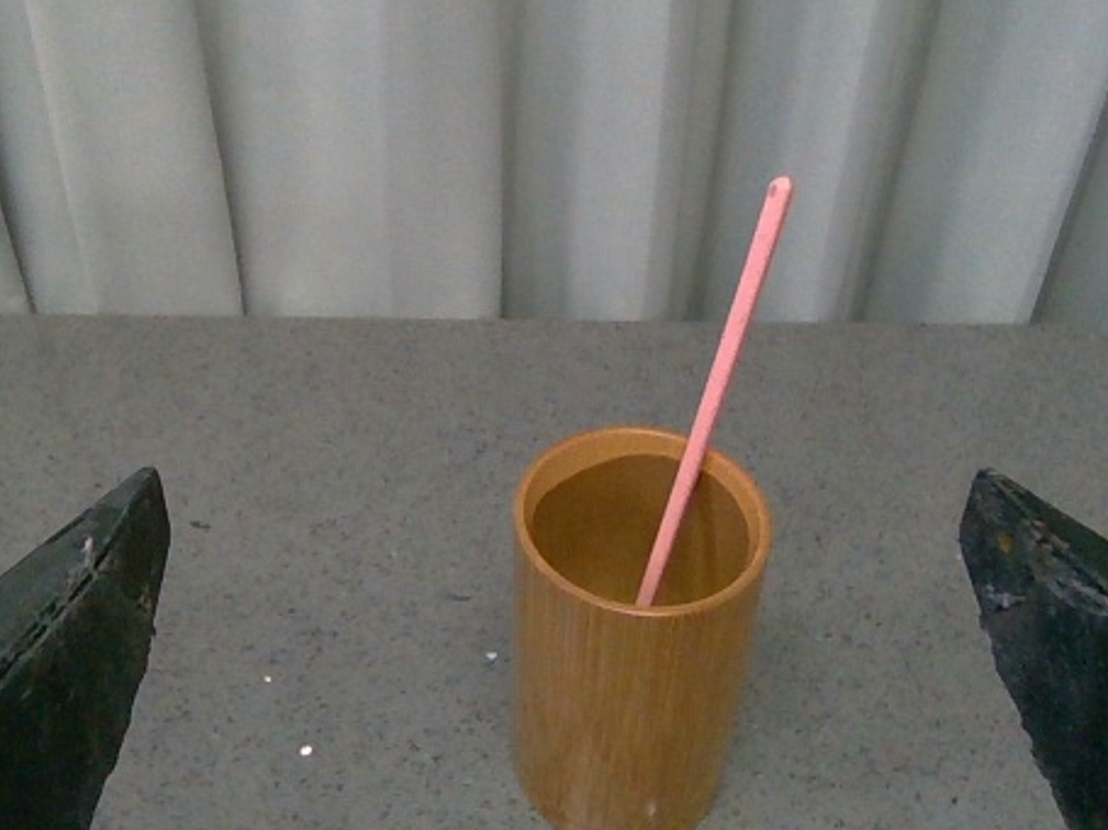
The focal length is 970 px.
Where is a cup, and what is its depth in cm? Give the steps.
Pixel: (624, 690)
Edge pixels: (517, 637), (748, 637)
Apparent span = 748 − 517 = 231 px
True span ≈ 7.2 cm
Depth = focal length × true span / apparent span = 970 × 7.2 / 231 = 30.2 cm
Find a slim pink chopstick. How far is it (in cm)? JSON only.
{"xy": [775, 203], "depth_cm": 27.6}
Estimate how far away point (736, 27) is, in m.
0.586
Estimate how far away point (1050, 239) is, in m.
0.606
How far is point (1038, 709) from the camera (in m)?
0.088
